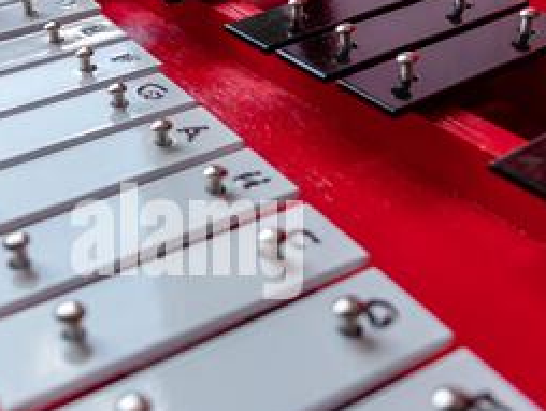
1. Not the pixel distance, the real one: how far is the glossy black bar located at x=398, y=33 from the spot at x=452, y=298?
0.099 m
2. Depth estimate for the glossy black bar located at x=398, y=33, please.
0.350 m
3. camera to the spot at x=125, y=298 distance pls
0.269 m
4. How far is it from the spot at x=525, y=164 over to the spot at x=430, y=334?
0.048 m
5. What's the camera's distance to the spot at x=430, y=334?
0.257 m
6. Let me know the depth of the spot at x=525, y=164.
0.274 m
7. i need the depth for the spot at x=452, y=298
0.284 m
